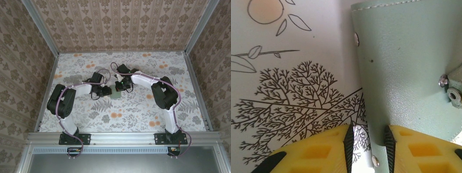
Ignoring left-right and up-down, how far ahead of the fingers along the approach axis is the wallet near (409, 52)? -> About 0.012m.
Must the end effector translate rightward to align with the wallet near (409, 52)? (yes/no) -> Yes.
